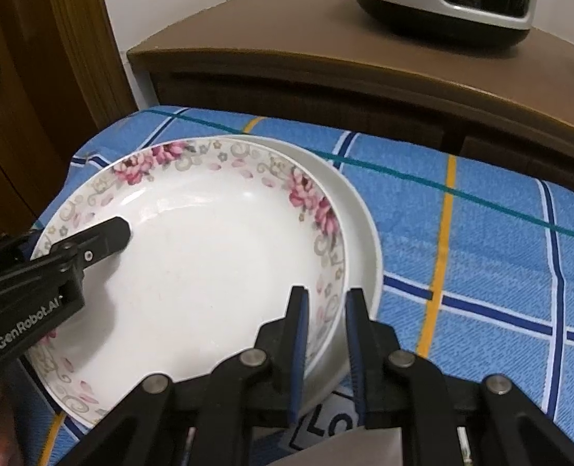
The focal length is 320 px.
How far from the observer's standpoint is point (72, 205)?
0.170 metres

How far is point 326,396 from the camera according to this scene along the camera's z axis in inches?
4.81

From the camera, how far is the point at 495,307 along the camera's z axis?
0.458ft

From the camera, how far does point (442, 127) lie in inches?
9.19

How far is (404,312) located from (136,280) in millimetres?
146

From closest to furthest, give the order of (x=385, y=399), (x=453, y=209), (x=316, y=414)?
(x=385, y=399) < (x=316, y=414) < (x=453, y=209)

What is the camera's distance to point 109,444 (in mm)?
50

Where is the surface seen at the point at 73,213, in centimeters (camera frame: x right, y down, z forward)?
(-13.8, -1.0, 17.1)

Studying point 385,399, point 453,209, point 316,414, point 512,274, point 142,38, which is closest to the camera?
point 385,399

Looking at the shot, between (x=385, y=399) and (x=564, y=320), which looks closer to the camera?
(x=385, y=399)

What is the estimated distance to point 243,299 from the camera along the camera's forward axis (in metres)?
0.156

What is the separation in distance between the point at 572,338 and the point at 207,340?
20.0cm

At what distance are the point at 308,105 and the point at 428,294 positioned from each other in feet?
0.661

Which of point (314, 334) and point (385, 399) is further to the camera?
point (314, 334)

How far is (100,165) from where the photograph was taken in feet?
0.781

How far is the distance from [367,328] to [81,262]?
0.432 ft

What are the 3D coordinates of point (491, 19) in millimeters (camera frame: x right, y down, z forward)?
(178, -192, 192)

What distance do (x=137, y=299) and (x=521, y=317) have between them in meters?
0.210

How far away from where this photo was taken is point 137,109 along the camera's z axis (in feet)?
1.167

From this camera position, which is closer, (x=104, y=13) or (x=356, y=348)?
(x=356, y=348)

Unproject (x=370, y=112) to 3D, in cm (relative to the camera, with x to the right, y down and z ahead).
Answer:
(7.0, -10.4, 25.3)

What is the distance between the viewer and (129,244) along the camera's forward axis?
0.591 feet

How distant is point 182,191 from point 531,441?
0.681 ft
